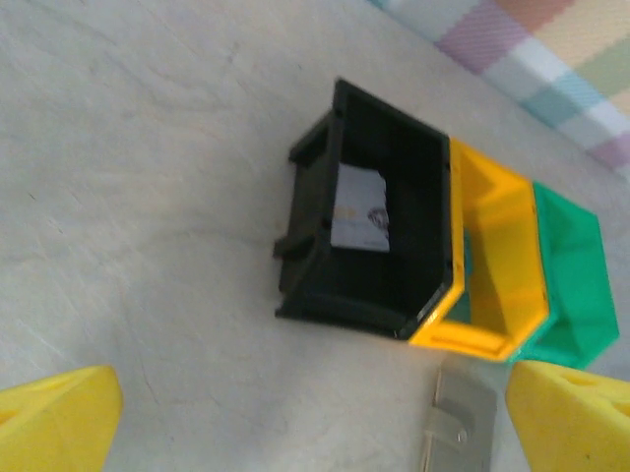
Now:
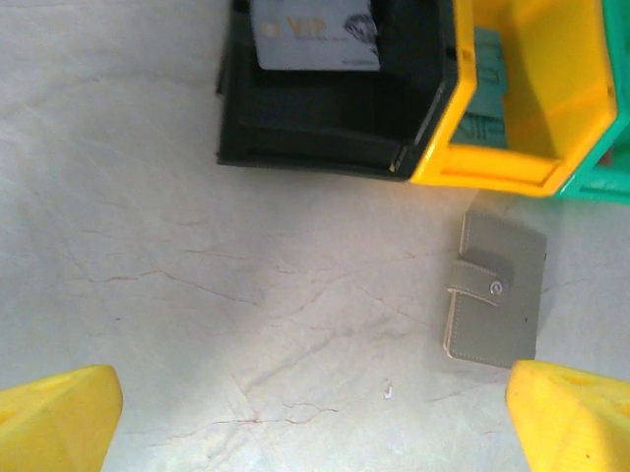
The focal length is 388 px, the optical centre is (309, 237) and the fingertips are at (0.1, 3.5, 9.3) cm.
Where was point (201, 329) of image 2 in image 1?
[235, 453]
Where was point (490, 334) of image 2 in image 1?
out of view
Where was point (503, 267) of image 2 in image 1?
[467, 418]
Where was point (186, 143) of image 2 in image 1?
[246, 291]
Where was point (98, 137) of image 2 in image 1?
[182, 280]
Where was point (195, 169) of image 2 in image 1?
[250, 313]
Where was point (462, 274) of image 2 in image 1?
[437, 421]
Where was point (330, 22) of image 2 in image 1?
[358, 211]
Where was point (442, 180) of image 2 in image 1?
[430, 344]
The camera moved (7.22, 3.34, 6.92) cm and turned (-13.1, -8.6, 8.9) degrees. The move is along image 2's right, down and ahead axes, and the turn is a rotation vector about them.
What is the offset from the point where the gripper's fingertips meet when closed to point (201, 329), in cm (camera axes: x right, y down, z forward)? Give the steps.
Match in image 1: (235, 453)
Lens distortion: small
Without the rotation = (235, 453) rotated by (13.1, 8.6, -8.9) degrees = (322, 350)
Shift in x = 322 - 201 = 121 px
Pixels from centre = 322 - 309 = 13 px
Depth = (focal length * move right - pixels from centre * move ahead) / shift = (388 * 7.22 - 13 * 6.92) / 121 = (2801.36 - 89.96) / 121 = 2711.4 / 121 = 22.4 cm
Right of the camera = (x - centre x) * depth / focal length = (201 - 309) * 22.4 / 388 = -6.2 cm
Down from the camera = (y - centre y) * depth / focal length = (329 - 237) * 22.4 / 388 = 5.3 cm
Offset = (right, down, depth) - fingertips = (-6.2, 5.3, 22.4) - (0.1, 3.5, 9.3) = (-6.3, 1.8, 13.1) cm
Would closing now pinch that exact spot? no
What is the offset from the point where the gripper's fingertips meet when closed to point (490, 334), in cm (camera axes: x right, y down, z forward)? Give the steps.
Match in image 1: out of view, so can't triangulate
Estimated depth ≈ 26.2 cm
Right of the camera ≈ 12.4 cm
Down from the camera ≈ 6.7 cm
Offset = (right, down, depth) - fingertips = (12.4, 6.7, 26.2) - (0.1, 3.5, 9.3) = (12.3, 3.2, 16.9) cm
Would closing now pinch that exact spot? no
